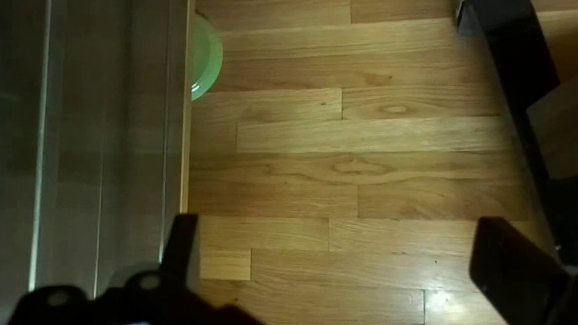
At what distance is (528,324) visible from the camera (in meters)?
0.136

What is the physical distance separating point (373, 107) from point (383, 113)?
2.1 centimetres

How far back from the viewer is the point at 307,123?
989mm

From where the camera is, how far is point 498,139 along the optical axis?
3.099 feet

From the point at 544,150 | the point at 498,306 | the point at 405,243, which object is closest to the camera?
the point at 498,306

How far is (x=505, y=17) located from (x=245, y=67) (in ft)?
1.508

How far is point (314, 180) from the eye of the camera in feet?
3.196

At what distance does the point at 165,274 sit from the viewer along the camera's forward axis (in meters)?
0.116

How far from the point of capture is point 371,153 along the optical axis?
3.174 feet

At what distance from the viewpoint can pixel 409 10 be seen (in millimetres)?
991

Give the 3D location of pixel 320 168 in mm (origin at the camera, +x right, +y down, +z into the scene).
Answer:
(58, 12, 976)

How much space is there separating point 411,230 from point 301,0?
1.599 feet

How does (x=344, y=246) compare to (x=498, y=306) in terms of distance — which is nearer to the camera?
(x=498, y=306)

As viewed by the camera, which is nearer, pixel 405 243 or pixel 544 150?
pixel 544 150

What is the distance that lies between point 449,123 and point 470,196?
0.136 meters

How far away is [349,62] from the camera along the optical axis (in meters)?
0.993

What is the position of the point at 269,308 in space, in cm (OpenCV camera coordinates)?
(-3.7, 27.6, 95.6)
